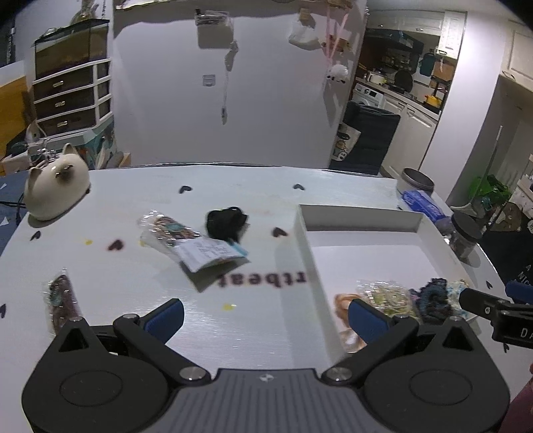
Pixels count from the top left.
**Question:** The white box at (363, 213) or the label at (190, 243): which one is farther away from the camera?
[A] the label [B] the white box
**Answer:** B

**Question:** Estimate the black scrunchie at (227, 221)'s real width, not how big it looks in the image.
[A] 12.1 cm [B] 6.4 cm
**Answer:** B

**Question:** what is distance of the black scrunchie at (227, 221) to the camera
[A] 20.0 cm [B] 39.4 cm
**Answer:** B

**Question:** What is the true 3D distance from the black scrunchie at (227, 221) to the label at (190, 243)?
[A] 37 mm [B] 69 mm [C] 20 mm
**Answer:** B

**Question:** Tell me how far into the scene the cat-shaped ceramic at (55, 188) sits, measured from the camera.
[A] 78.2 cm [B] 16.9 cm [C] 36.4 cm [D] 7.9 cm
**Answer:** C

